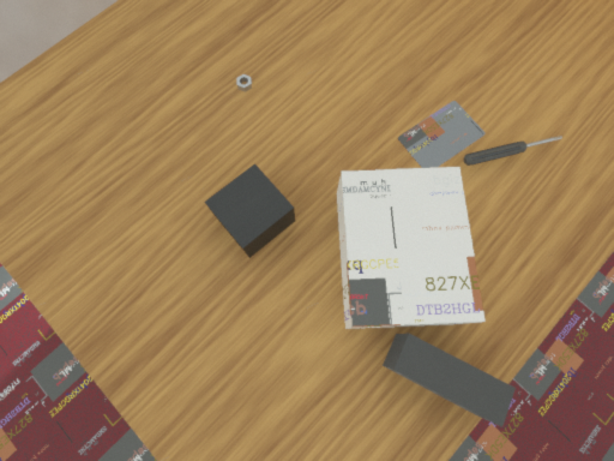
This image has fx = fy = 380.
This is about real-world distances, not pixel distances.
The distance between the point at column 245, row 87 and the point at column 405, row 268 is 27.4cm.
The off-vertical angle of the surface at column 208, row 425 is 90 deg.
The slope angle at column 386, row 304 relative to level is 0 deg.
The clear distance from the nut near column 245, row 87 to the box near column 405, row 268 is 16.4cm.
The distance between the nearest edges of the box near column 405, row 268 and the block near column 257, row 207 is 4.5cm.
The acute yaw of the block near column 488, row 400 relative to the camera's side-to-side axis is 27 deg.
